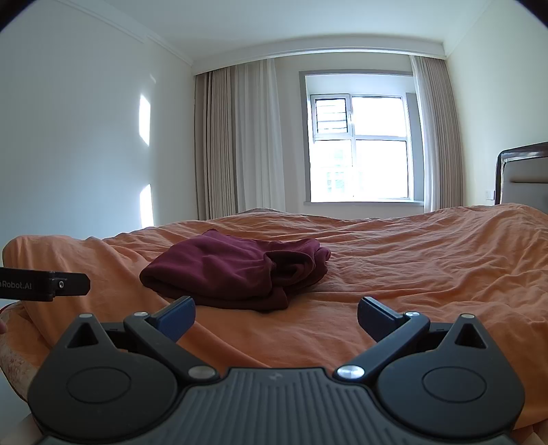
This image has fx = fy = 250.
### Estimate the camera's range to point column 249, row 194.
10.2 feet

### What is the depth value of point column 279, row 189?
9.8 feet

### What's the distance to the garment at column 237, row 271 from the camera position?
1.2 feet

